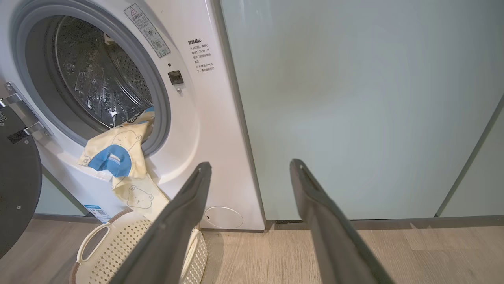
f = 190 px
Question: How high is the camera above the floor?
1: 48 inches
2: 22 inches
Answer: 2: 22 inches

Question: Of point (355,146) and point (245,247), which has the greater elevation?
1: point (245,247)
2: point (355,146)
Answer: 2: point (355,146)

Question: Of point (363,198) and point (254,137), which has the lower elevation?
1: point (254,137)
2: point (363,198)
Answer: 2: point (363,198)

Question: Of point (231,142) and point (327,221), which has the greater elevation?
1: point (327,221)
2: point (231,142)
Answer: 1: point (327,221)

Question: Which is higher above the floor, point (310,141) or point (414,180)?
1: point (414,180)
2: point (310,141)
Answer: 2: point (310,141)

